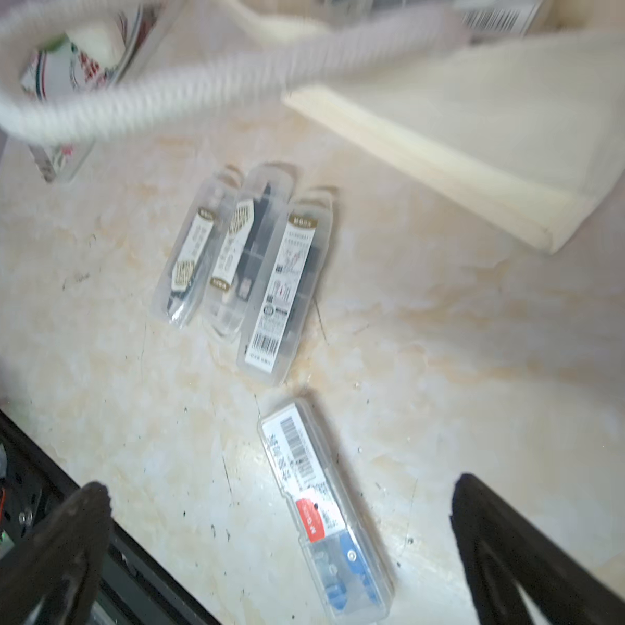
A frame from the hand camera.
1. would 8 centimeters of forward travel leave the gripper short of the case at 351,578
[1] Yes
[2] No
[2]
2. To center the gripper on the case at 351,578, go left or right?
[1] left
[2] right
[2]
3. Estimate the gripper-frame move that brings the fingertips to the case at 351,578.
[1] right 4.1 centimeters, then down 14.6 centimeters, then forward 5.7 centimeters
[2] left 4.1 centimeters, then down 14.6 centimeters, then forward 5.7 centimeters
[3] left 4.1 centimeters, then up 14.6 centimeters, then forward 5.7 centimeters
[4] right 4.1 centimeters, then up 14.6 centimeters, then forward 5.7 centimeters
[1]
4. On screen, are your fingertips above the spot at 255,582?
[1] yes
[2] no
[1]
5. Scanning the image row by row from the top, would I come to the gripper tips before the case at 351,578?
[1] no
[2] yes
[2]
